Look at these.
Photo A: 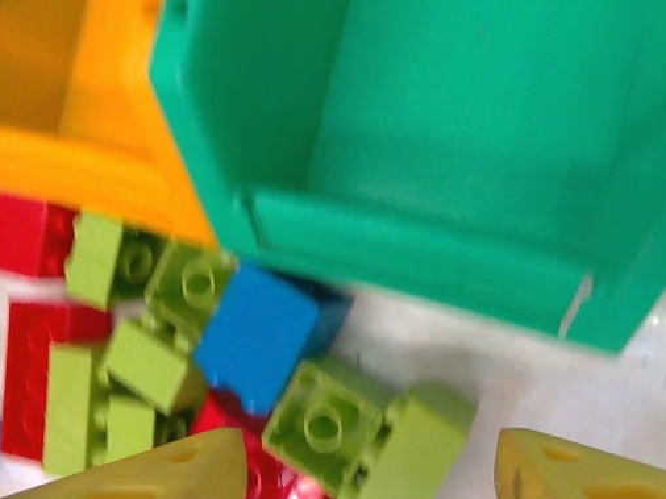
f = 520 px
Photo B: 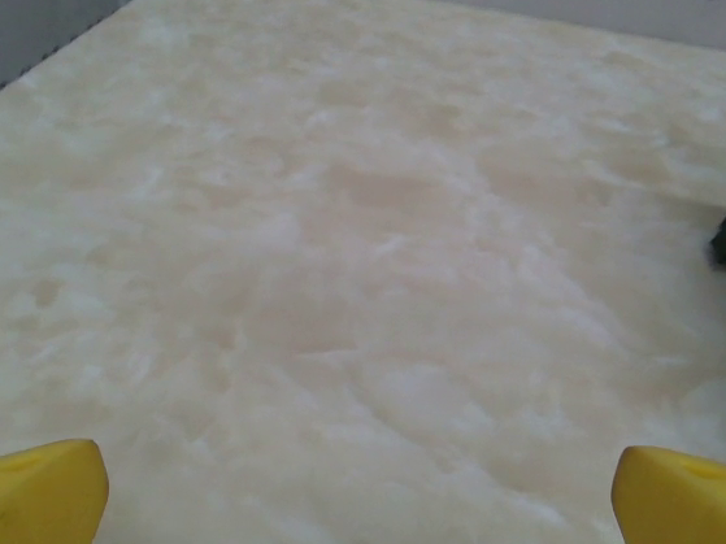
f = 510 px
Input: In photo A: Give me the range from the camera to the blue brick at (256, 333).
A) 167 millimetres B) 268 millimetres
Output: A
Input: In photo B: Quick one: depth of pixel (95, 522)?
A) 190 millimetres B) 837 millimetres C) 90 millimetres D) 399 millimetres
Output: C
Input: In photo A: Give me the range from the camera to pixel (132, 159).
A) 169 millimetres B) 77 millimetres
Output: A
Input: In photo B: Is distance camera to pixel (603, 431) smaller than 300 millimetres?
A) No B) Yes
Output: B
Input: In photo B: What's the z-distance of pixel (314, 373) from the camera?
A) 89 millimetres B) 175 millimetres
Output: B
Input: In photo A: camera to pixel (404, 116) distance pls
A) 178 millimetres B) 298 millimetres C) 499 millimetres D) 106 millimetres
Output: A
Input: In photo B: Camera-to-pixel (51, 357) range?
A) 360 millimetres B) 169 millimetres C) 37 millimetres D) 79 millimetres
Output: B
